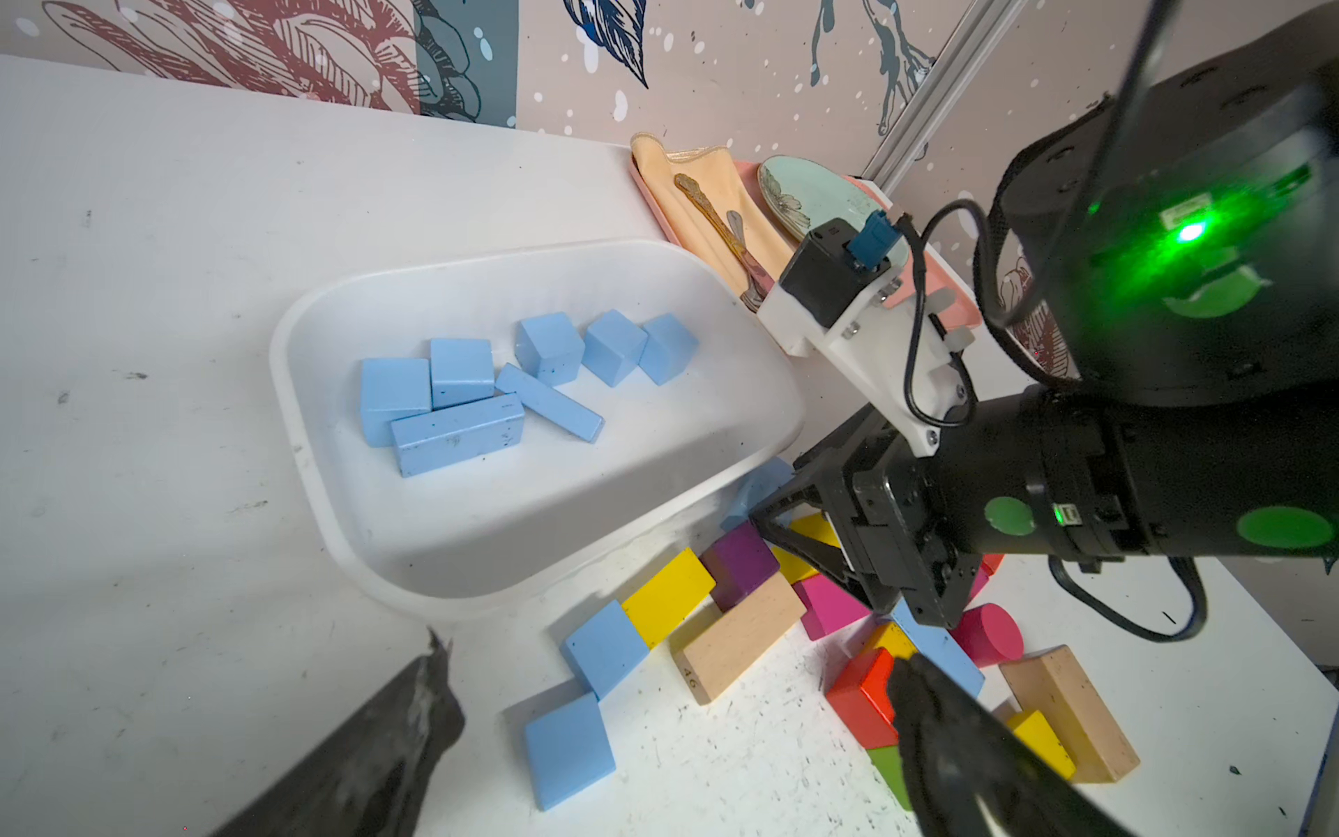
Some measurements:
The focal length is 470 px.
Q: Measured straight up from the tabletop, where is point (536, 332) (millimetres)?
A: 31 millimetres
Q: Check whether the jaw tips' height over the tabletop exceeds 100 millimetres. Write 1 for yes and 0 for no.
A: 1
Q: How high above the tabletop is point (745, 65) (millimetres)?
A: 84 millimetres
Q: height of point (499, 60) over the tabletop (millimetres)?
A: 40 millimetres
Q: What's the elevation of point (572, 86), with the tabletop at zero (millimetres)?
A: 30 millimetres
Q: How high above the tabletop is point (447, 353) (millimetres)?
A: 31 millimetres
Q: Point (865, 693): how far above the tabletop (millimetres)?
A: 28 millimetres
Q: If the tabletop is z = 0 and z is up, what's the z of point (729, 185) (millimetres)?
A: 18 millimetres
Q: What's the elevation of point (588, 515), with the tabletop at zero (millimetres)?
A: 0 millimetres
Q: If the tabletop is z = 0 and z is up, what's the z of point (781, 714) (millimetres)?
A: 0 millimetres
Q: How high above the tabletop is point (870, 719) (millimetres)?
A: 21 millimetres
